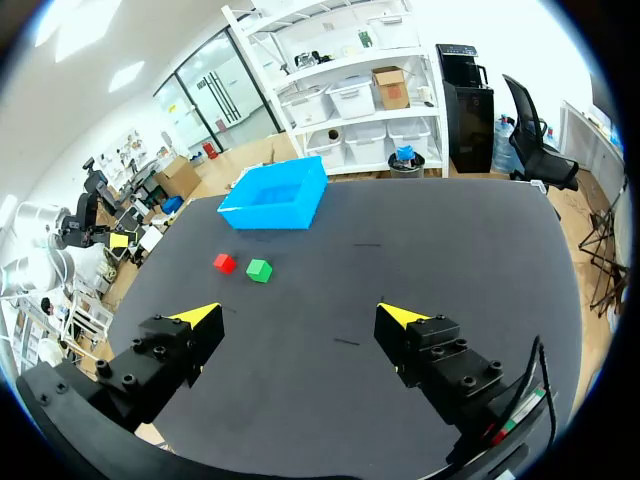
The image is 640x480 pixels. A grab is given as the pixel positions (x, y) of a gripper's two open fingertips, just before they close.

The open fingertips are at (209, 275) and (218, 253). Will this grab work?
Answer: No

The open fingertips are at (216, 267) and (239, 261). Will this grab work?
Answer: Yes

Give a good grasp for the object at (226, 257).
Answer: [[218, 275], [235, 255]]

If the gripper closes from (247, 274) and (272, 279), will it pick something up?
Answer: Yes

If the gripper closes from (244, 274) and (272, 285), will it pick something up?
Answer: Yes

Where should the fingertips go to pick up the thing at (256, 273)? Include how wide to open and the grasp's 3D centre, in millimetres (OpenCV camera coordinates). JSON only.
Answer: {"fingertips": [[251, 290], [265, 257]], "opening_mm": 71, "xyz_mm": [-90, 74, 378]}

